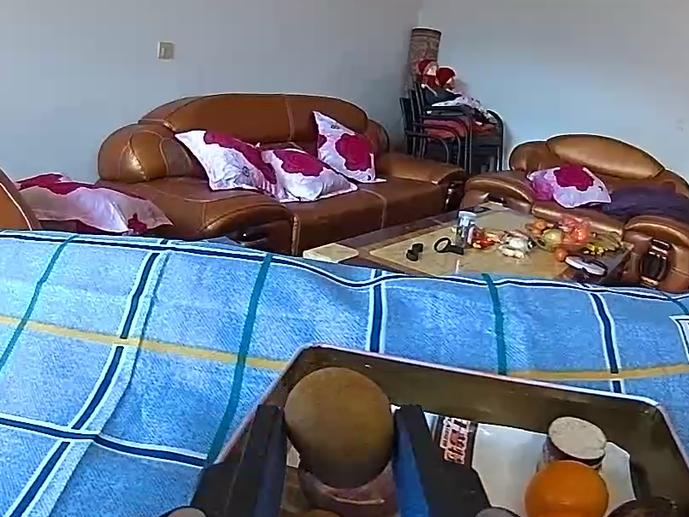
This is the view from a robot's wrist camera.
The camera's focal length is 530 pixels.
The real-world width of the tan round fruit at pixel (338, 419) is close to 2.3 cm.
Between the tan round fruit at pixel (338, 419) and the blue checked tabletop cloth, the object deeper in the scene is the blue checked tabletop cloth.
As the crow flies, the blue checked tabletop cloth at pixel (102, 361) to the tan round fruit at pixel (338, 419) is 24.4 cm.
